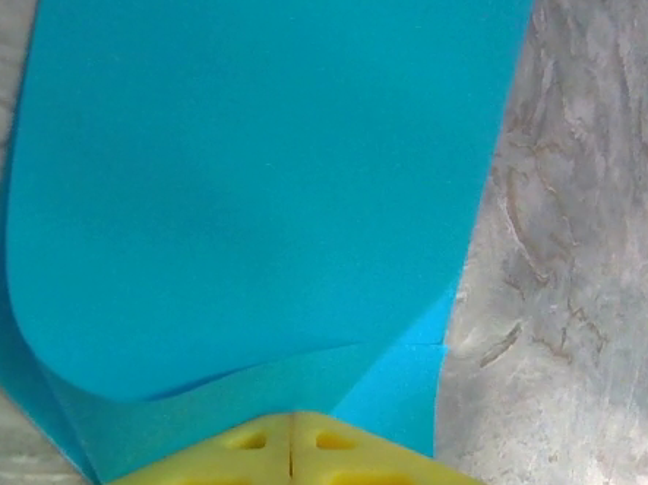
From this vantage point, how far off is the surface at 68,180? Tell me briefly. 5.9 cm or so.
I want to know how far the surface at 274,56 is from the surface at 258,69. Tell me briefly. Roughly 0.3 cm.
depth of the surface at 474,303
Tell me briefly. Its depth is about 14.2 cm.
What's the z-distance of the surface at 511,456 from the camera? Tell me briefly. The depth is 18.7 cm.
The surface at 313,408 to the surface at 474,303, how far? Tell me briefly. I get 5.9 cm.
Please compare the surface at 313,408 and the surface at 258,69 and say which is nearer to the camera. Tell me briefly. Closer: the surface at 258,69
